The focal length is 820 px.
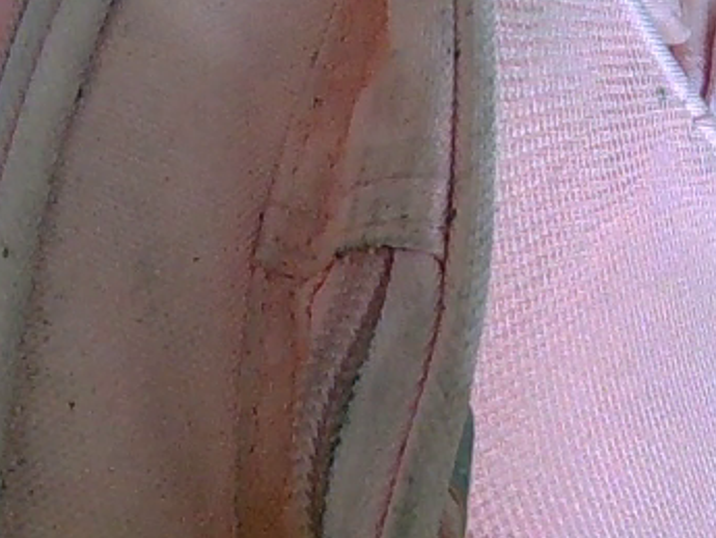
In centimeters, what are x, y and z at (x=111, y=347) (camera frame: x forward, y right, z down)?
(9.4, -2.8, 0.9)

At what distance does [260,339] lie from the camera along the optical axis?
0.10 meters

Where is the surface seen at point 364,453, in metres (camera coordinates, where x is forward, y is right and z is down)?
(0.078, 0.001, 0.018)

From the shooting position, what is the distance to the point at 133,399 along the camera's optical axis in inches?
3.72

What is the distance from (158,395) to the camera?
9.6 centimetres

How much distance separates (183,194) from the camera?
102 millimetres

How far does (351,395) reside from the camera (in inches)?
3.19

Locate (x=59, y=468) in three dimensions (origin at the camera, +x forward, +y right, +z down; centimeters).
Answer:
(8.8, -3.3, 2.2)

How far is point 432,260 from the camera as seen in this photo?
3.35 inches

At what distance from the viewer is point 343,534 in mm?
74

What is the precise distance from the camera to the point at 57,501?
0.09 meters

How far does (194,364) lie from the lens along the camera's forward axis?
0.10 metres
